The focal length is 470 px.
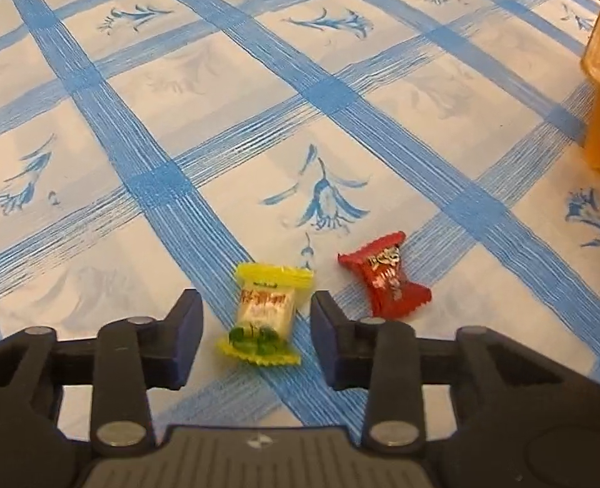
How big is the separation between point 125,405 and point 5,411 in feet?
0.07

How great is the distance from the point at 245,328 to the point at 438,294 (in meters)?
0.09

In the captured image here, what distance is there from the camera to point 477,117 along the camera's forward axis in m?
0.26

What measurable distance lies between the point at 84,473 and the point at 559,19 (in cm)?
46.9

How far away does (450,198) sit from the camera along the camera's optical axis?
0.23 metres

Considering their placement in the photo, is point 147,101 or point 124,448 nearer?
point 124,448

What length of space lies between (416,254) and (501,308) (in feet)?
0.15

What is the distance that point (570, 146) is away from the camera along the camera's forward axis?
10.05 inches

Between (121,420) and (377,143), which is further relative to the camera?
(377,143)

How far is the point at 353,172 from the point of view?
0.23 meters

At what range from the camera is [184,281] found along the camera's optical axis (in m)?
0.20

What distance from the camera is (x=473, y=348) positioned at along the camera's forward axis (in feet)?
0.28

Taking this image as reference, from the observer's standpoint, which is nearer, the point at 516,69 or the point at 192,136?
the point at 192,136

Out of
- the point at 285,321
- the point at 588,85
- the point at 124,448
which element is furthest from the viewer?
the point at 588,85

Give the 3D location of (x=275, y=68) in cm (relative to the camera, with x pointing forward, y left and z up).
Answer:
(27.8, 1.4, 11.0)

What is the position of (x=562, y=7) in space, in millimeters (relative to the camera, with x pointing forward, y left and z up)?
(370, -271, 224)

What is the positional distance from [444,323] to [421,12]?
26.0 centimetres

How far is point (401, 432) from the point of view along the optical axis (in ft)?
0.22

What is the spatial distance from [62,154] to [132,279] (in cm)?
9.5

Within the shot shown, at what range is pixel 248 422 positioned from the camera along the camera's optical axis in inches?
6.53

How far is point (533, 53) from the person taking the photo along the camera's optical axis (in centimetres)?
31.3

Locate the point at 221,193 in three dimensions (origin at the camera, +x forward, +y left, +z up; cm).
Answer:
(22.3, 3.8, 2.4)

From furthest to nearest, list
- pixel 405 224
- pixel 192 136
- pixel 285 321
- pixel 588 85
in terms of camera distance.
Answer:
pixel 588 85
pixel 192 136
pixel 405 224
pixel 285 321
